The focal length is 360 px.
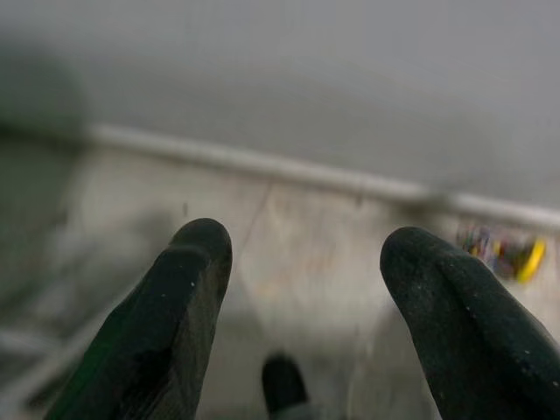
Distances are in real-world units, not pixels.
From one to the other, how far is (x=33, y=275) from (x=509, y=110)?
3.173ft

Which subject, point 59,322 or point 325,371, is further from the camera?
point 59,322

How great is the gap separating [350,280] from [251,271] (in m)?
0.189

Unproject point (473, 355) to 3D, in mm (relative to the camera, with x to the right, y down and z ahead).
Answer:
(33, 26, 62)

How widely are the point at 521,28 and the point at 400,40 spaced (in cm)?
9.2

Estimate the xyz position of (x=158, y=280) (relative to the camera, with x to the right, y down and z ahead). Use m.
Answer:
(-0.024, 0.014, 0.067)

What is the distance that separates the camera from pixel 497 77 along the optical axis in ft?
1.101

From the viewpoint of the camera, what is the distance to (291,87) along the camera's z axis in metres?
0.420

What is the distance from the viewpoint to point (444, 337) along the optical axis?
0.071 metres

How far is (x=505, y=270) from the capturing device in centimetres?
65.1

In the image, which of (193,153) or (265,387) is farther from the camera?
(193,153)

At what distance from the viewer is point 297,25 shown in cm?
32.6

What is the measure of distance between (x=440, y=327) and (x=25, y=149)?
1.020 metres

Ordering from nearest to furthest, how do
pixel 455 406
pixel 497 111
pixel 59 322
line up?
pixel 455 406 → pixel 497 111 → pixel 59 322

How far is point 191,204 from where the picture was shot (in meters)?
0.750

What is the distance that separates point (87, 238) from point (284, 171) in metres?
0.503

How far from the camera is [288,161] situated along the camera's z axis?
63.2cm

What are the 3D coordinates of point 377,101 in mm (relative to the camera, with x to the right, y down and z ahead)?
(108, -126, 411)

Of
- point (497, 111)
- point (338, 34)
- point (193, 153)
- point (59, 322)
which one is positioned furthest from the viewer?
point (59, 322)

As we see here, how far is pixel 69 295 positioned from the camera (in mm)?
804

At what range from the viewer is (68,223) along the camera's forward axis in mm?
819

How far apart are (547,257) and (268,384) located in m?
0.571
